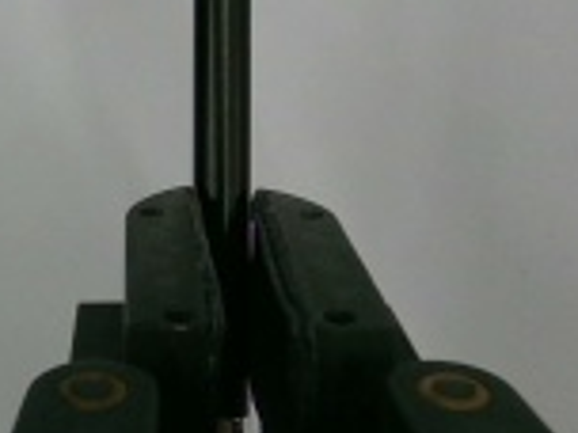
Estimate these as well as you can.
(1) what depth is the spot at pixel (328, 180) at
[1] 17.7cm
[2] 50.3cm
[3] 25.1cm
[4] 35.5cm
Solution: 1
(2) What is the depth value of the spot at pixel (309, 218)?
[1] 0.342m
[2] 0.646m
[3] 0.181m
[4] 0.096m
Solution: 4
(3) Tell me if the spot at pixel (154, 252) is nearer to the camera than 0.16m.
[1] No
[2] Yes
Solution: 2
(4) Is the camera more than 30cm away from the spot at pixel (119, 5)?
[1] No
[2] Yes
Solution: 1
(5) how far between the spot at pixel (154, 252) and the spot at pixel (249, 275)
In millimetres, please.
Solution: 13mm
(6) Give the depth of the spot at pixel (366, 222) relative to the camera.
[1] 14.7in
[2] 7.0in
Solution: 2
